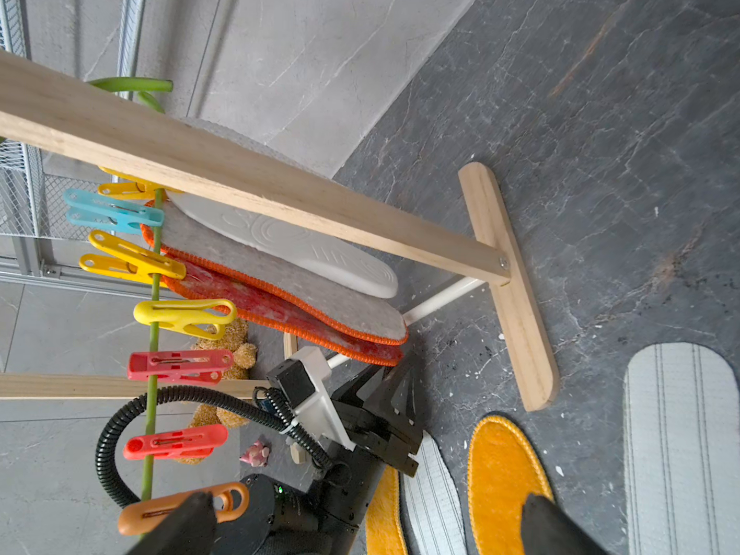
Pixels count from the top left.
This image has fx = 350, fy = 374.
To line up with the yellow clip at (176, 314), the gripper must shift left.
The image puts the yellow clip at (176, 314) at a depth of 0.22 meters.
